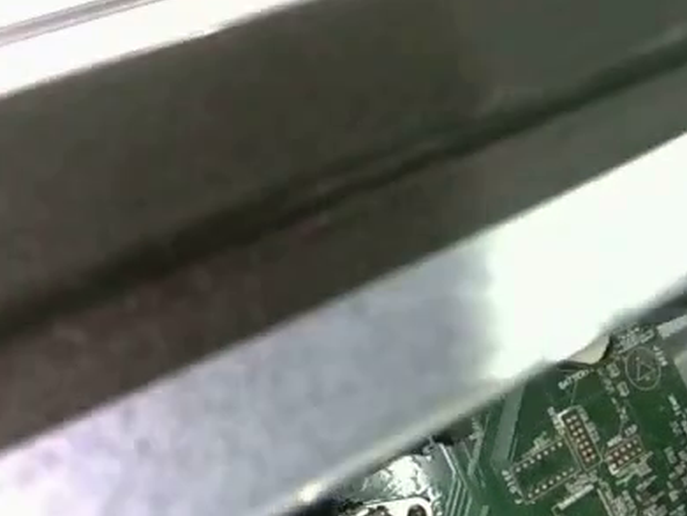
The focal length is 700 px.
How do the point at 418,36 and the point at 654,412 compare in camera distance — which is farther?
the point at 654,412

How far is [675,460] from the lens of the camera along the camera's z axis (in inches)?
8.58

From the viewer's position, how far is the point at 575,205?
3.4 cm

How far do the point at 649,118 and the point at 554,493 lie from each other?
18.5 centimetres

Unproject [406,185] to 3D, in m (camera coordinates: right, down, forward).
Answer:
(0.003, -0.003, 0.031)

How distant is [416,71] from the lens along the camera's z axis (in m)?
0.031

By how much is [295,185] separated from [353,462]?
11 mm

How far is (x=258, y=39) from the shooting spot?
28mm

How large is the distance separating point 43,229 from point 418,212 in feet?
0.051

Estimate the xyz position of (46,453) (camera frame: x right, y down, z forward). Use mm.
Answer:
(-10, 7, 24)

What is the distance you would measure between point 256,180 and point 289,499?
1.2 centimetres

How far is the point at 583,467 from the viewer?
0.206m

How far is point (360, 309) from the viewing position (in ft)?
0.095

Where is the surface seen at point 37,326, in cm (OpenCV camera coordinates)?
(-1.1, 0.2, 2.4)

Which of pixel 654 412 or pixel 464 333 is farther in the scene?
pixel 654 412

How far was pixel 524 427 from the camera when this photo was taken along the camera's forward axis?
0.663 ft

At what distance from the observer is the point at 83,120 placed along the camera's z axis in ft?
0.082

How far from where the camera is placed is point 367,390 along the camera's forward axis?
1.12 inches

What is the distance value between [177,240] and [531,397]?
0.193 metres

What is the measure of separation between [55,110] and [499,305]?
0.065 feet

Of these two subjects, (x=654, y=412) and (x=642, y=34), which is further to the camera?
(x=654, y=412)
